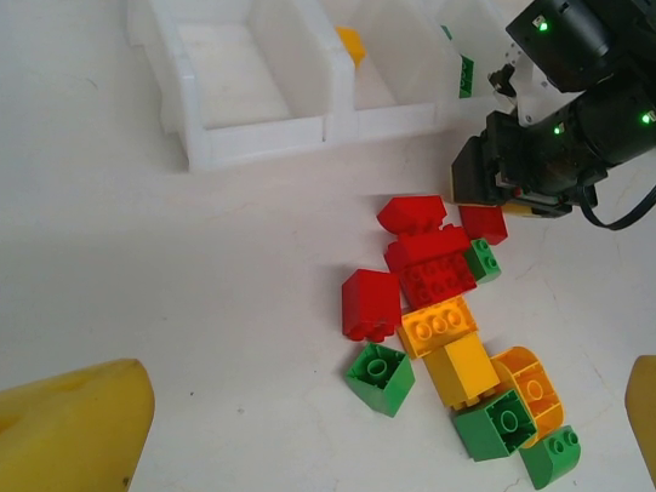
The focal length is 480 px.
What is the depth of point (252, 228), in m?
0.345
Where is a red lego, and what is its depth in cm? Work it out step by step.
Location: (370, 291)
Edge pixels: (371, 270), (371, 341)
Size in the image = 341 - 270 = 71 px
True size: about 4.8 cm
Distance from the camera = focal length * true size / size in the image = 480 * 4.8 / 71 = 32.5 cm
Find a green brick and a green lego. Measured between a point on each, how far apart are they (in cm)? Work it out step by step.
Green brick: pixel (381, 376), depth: about 30.6 cm
Green lego: pixel (553, 457), depth: about 32.2 cm
Difference across the image: about 13.3 cm
Depth difference = 32.2 - 30.6 = 1.6 cm
Distance = sqrt(difference across the image^2 + depth difference^2) = sqrt(13.3^2 + 1.6^2) = 13.4 cm
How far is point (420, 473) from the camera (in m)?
0.307
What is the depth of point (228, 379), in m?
0.287
